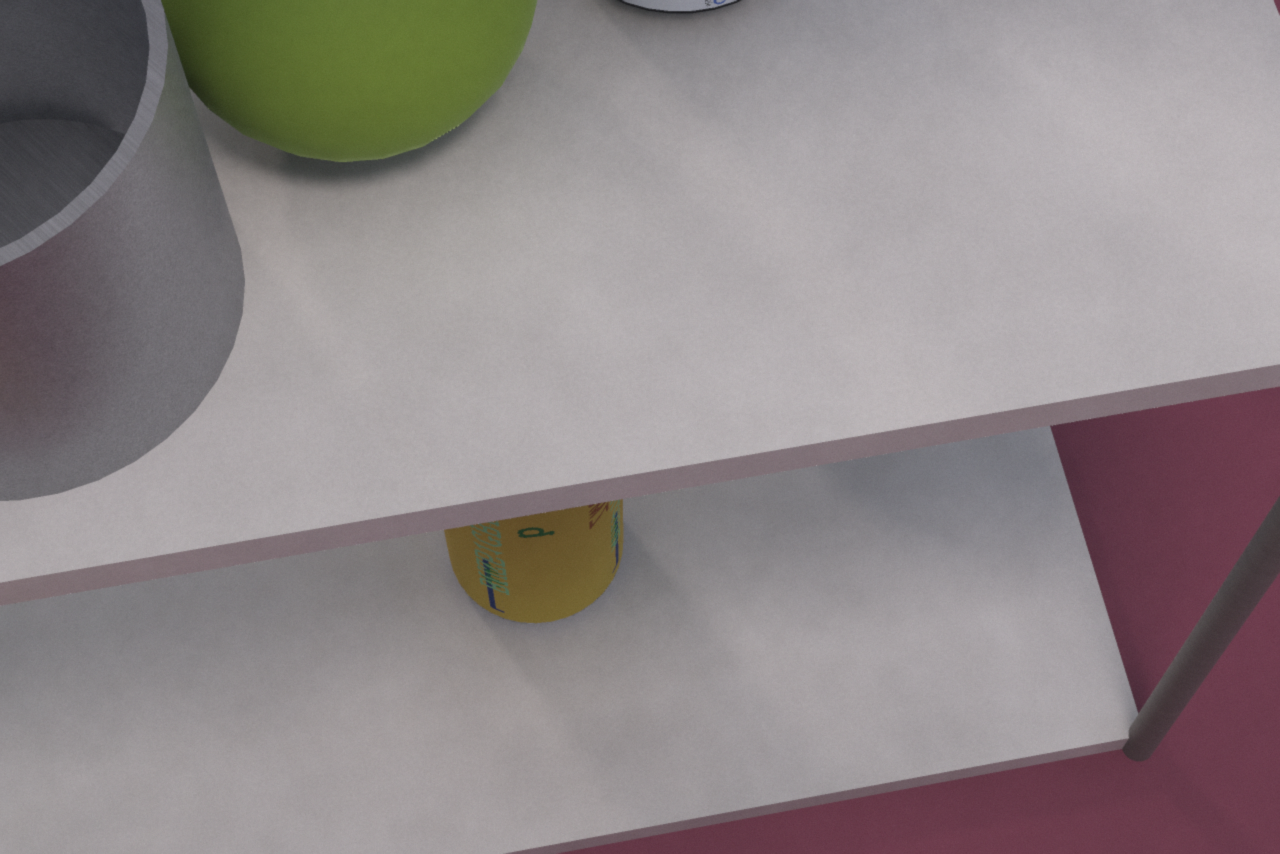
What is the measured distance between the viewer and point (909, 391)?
404mm

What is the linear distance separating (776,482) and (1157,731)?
0.450ft

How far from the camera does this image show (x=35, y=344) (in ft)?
1.148

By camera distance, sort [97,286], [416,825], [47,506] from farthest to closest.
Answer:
[416,825] > [47,506] > [97,286]

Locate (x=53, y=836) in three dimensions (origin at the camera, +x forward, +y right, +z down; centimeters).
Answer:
(60.9, -16.8, 11.7)

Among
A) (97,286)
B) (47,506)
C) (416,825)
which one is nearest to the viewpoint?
(97,286)

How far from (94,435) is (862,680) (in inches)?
12.08

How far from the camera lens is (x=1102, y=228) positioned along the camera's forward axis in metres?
0.420

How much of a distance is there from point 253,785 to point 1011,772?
22.2 cm

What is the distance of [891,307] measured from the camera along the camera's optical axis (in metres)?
0.412

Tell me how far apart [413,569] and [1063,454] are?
0.208 metres

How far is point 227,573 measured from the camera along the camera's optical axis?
2.119 feet

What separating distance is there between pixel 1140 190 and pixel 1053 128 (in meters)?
0.022

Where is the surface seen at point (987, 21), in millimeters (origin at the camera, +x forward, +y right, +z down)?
(443, 72, -84)

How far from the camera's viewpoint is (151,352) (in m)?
0.375

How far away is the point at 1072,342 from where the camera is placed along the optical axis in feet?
1.341

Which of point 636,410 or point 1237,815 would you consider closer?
point 636,410

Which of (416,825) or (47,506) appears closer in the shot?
(47,506)

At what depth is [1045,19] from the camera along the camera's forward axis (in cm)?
44.3

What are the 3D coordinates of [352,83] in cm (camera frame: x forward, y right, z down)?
(38.0, -5.1, -6.2)

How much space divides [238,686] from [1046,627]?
0.793 ft

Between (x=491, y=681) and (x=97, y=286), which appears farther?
(x=491, y=681)

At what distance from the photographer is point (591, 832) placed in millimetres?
610
